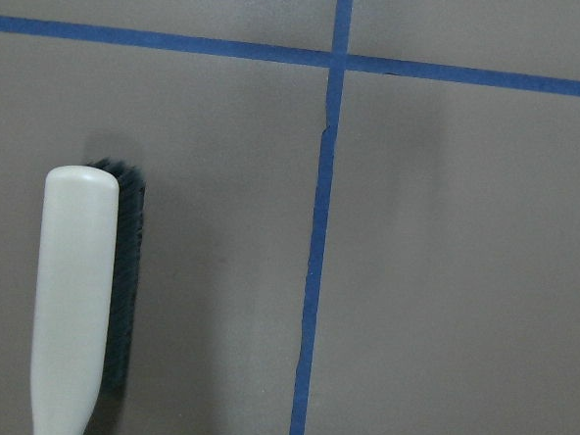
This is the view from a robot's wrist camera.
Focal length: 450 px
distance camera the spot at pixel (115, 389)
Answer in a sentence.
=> That's 309 mm.
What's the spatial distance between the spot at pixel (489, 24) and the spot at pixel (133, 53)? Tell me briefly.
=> Just about 233 mm.
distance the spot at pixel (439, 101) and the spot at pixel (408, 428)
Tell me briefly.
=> About 226 mm.
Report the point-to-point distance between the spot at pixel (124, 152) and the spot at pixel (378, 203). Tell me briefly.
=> Just about 171 mm.
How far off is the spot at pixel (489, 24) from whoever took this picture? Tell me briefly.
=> Estimated at 296 mm.
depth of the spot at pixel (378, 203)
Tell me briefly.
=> About 304 mm from the camera.
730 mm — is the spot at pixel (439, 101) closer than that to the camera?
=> yes
